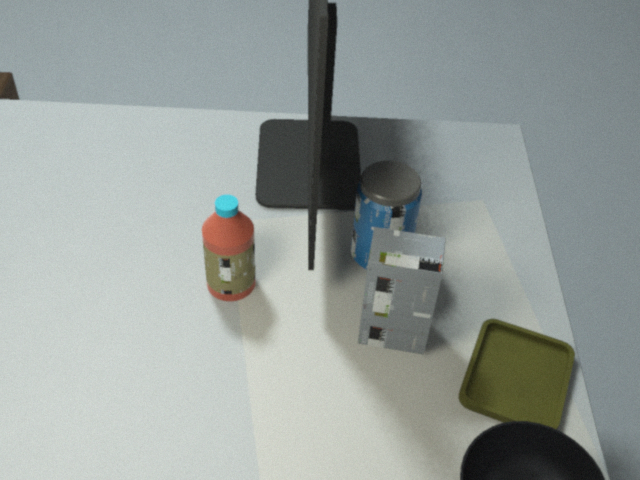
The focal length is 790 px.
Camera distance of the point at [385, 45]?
approx. 2879 mm
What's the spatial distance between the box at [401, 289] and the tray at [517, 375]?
approx. 206 mm
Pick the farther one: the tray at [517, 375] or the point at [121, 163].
the point at [121, 163]
